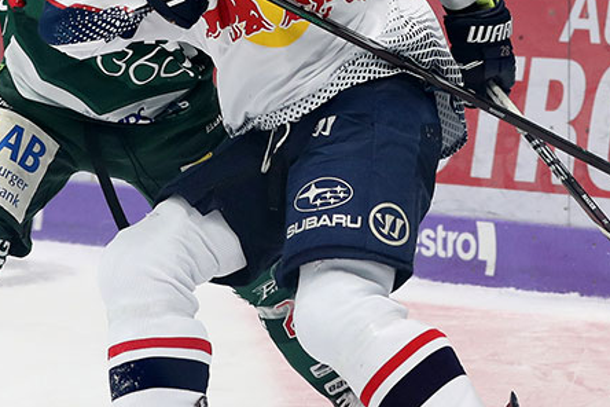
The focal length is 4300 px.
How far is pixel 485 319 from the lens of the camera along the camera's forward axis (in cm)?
1070

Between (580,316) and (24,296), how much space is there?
1592 mm

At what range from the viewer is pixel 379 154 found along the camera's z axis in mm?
6944

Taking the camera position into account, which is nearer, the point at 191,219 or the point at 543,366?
the point at 191,219

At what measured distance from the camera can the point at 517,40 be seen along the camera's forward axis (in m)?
11.4

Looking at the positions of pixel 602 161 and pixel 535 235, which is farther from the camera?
pixel 535 235

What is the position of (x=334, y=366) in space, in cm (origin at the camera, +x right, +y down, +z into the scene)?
(5, 26, 683)

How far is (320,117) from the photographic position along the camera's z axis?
23.4 feet

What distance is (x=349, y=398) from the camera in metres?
8.42

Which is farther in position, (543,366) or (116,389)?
(543,366)

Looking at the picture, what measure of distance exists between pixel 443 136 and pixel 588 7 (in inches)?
148

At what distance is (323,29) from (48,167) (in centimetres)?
108

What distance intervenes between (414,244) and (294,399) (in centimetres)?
228

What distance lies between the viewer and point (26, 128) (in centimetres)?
796

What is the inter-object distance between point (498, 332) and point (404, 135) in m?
3.39

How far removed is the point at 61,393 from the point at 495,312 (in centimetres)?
178

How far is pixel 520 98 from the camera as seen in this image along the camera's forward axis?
11465mm

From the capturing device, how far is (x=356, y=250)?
22.0 ft

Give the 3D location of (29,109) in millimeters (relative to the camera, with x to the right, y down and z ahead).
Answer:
(-513, -175, 8012)

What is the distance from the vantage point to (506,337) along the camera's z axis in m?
10.3

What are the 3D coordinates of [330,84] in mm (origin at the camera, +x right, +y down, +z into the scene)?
(42, -198, 7144)
